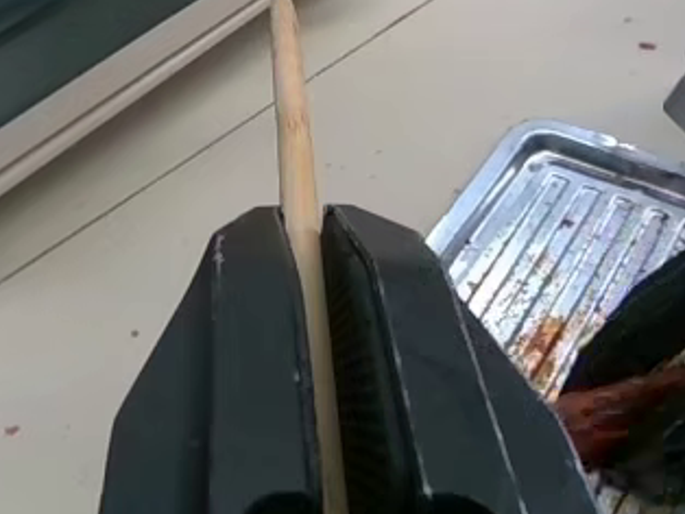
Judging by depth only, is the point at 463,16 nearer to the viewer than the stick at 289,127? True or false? False.
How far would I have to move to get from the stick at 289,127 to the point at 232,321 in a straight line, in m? About 0.059 m.
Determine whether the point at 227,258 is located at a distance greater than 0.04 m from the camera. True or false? True.
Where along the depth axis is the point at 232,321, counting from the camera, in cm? Roughly 7.2 cm from the viewpoint.
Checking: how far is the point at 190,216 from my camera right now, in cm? It's about 37.2 cm away.
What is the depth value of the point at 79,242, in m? Roughly 0.367 m from the viewpoint.
